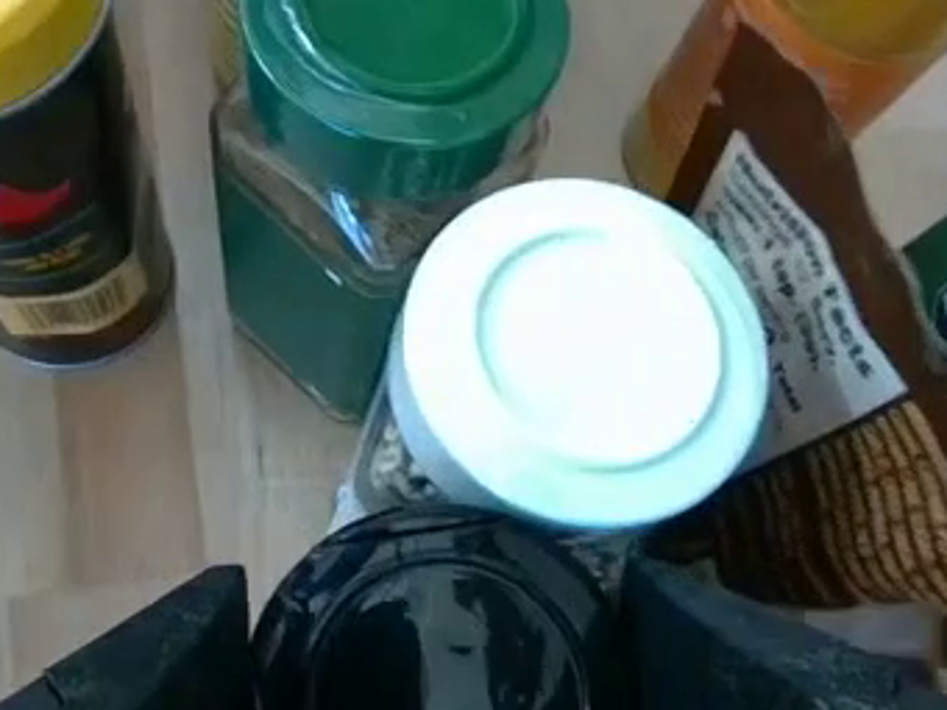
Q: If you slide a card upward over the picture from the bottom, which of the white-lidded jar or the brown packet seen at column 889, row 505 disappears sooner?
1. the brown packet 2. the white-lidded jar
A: 1
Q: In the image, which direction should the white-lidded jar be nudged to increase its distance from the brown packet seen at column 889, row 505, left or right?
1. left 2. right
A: 1
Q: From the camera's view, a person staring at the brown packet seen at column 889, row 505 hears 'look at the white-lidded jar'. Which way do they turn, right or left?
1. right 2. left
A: 2
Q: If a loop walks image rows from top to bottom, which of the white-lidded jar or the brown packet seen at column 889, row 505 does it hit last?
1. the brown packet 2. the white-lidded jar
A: 1
